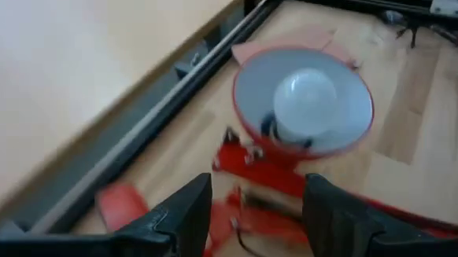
### How far must the fingertips go to be at the white lightbulb seen at (305, 97)? [meters] Just the number.
0.129

